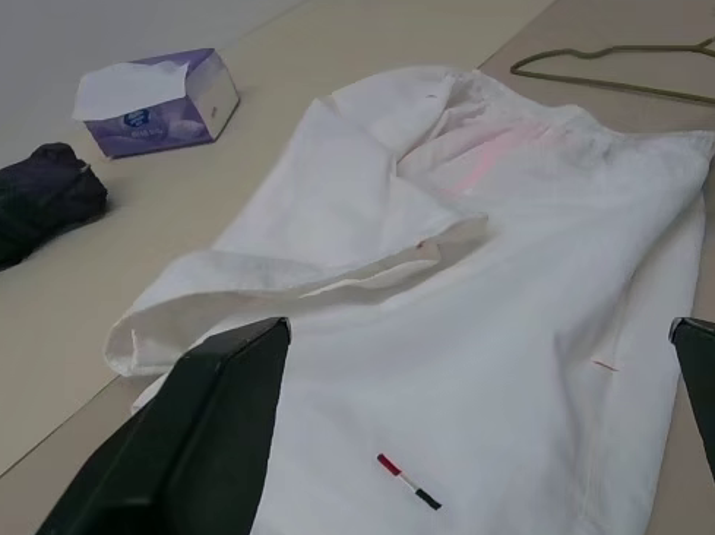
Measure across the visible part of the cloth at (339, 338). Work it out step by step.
True span: about 27.1 cm
Edges: (140, 296), (670, 409)
Apparent span = sqrt((670 - 140)^2 + (409 - 296)^2) = 542 px
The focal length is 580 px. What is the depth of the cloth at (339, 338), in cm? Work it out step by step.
Distance = focal length * true span / apparent span = 580 * 27.1 / 542 = 29.0 cm
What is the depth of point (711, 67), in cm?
45.0
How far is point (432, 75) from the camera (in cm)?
45.7
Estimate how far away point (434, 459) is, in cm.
23.1
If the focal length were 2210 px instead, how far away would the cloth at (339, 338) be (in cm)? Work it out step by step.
Distance = focal length * true span / apparent span = 2210 * 27.1 / 542 = 110.5 cm
